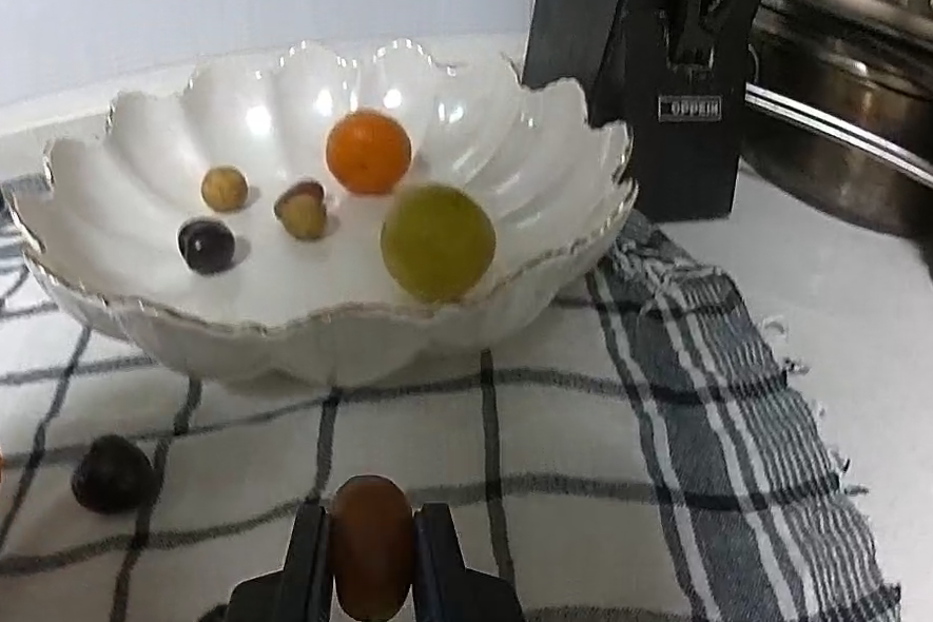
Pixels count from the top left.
Input: Find the depth of the white scalloped bowl at <335, 282>.
a: 297 millimetres b: 136 millimetres
Output: a
Input: Work out whether the green fruit at <434, 238> or the small brown fruit at <370, 538> is the more distant one.
a: the green fruit b: the small brown fruit
Output: a
Input: Before I do anything, I need to know how wide the green fruit at <434, 238> is.
a: 47 millimetres b: 97 millimetres
Output: a
